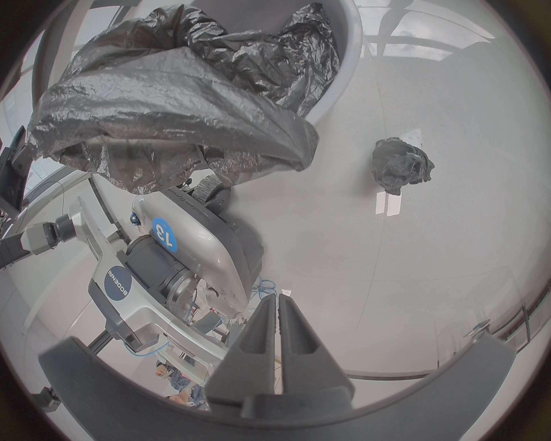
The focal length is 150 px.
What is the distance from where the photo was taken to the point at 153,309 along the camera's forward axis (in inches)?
8.63

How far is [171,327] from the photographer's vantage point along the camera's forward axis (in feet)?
0.713

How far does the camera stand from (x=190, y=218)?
302 millimetres

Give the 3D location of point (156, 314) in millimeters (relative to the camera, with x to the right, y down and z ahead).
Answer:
(-237, 186, 218)

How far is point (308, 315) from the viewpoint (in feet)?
2.612

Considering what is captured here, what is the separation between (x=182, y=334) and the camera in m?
0.216

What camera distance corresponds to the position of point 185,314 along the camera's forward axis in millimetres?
427

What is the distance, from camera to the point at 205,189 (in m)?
0.386

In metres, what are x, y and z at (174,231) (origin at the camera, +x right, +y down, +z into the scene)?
(-0.230, 0.022, 0.302)

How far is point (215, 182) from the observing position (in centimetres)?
40.4

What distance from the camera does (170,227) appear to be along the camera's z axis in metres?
0.301

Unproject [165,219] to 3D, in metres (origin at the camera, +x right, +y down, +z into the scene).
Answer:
(-0.257, -0.005, 0.299)
